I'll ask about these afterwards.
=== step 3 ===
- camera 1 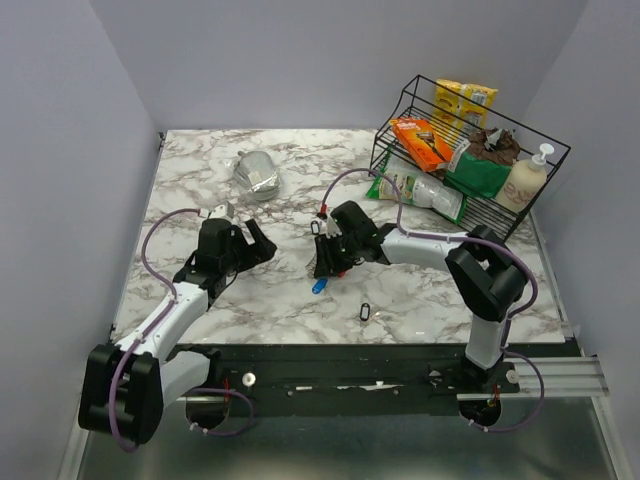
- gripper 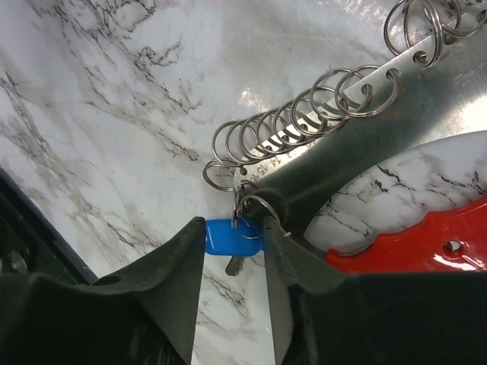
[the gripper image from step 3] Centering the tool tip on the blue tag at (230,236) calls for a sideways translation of 0.002 metres to the left.
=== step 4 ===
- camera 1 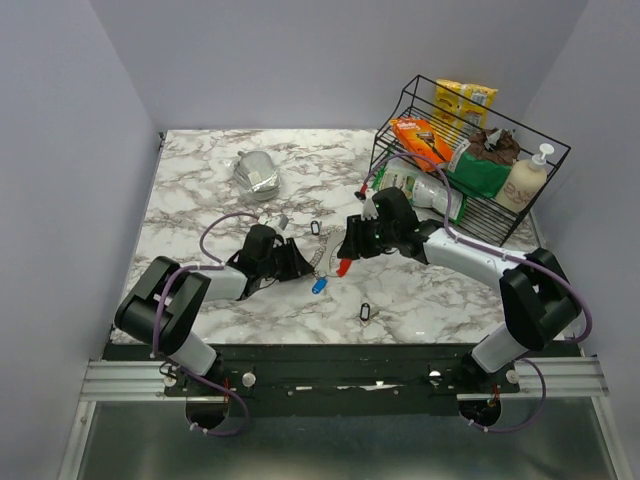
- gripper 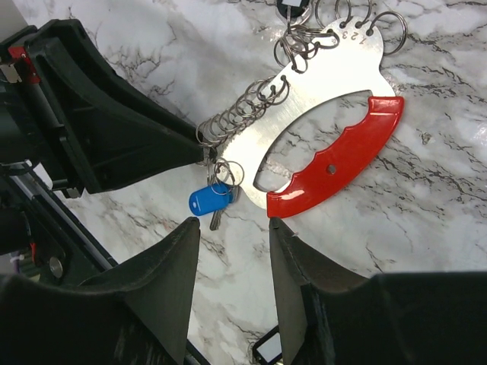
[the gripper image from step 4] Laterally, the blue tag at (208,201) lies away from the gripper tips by 0.025 metres to the left.
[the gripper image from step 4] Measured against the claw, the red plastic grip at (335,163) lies right.
